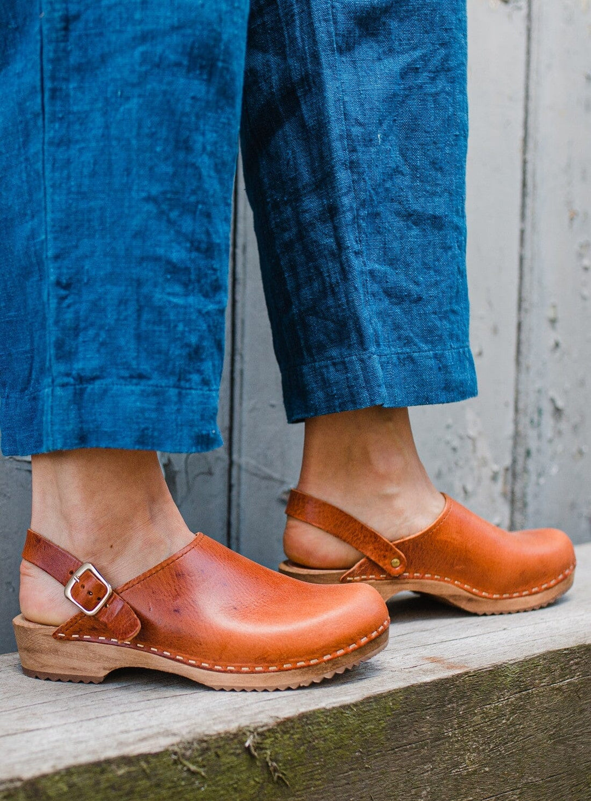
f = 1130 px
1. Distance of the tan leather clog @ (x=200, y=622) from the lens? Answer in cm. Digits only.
80
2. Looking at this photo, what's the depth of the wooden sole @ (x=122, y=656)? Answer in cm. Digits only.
80
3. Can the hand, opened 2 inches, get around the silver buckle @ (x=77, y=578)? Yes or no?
Yes.
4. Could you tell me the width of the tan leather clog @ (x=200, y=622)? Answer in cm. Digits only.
10
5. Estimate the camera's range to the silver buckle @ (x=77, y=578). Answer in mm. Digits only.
794
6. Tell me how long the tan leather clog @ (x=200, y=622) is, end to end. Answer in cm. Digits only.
26
